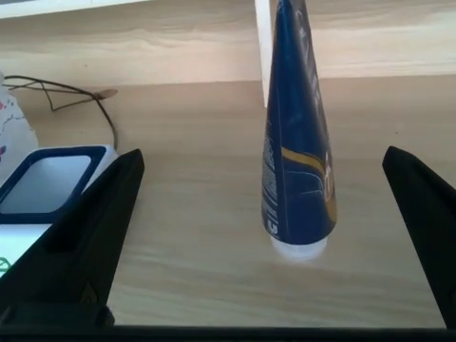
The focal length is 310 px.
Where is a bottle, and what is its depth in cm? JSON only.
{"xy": [297, 205], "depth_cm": 19.0}
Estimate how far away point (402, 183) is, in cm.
10.3
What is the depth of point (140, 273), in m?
0.259
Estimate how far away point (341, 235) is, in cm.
26.0
